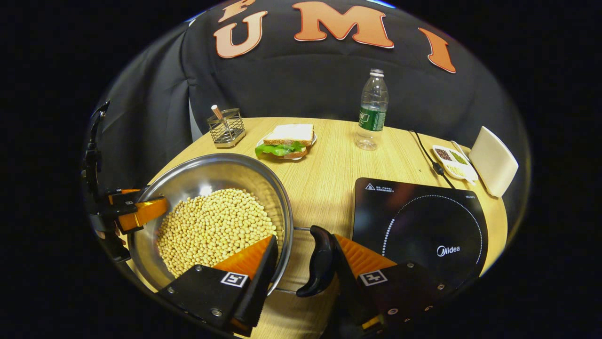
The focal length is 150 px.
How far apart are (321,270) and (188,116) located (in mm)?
853

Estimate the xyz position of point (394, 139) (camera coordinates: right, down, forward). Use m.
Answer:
(0.294, -0.122, 0.399)

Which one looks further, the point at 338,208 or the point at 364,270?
the point at 338,208

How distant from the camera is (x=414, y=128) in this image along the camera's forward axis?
0.476 m

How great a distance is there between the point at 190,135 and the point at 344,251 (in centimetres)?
84.4

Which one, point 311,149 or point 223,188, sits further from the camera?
point 311,149

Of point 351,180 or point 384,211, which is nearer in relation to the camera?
point 384,211

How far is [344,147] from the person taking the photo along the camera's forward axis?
1.211 ft

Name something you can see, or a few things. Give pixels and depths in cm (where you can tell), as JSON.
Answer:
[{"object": "water bottle", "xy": [371, 113]}, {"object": "black induction cooktop", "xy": [418, 221], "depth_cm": 13.6}, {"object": "cable", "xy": [438, 168]}, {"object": "plate", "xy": [315, 138]}, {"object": "steel pot", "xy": [207, 172], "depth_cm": 21.6}, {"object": "wire utensil holder", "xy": [226, 128]}]

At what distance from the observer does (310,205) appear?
0.777ft

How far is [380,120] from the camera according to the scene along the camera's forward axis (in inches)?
11.42

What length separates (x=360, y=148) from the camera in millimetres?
358

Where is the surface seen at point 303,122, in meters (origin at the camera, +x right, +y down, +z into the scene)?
(0.004, -0.202, 0.499)

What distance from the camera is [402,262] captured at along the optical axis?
10.3cm

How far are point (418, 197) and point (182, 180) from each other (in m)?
0.379

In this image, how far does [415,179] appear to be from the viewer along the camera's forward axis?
260 mm

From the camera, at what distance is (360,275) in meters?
0.064

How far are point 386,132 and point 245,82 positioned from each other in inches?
24.69
